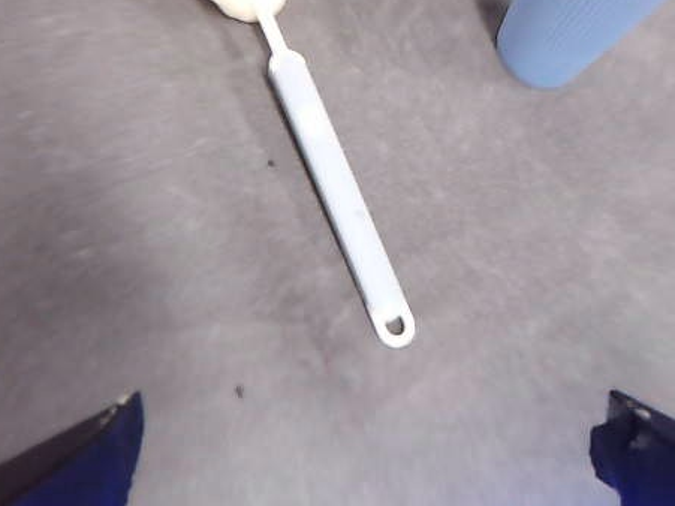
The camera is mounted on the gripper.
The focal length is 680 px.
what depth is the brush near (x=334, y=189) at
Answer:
Estimated at 345 mm.
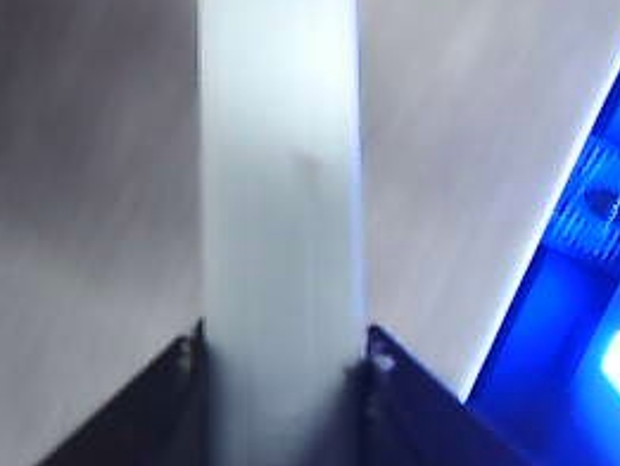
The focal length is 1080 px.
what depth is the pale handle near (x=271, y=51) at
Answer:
Estimated at 112 mm.
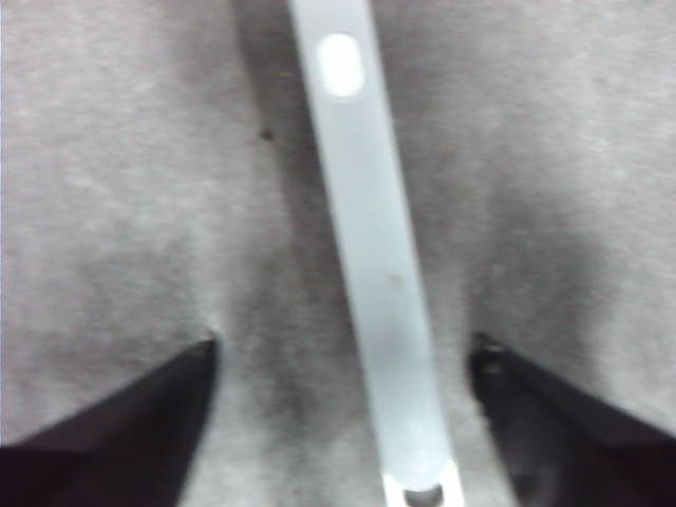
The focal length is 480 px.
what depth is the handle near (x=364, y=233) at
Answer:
Estimated at 111 mm.
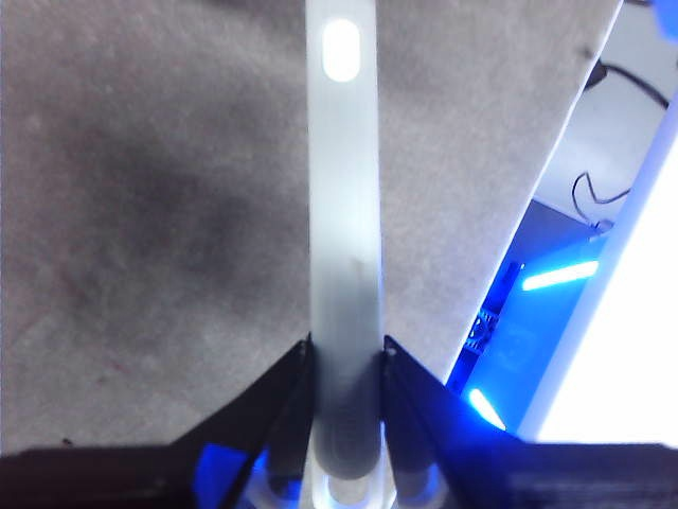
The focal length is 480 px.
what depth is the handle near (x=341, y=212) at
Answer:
Estimated at 114 mm.
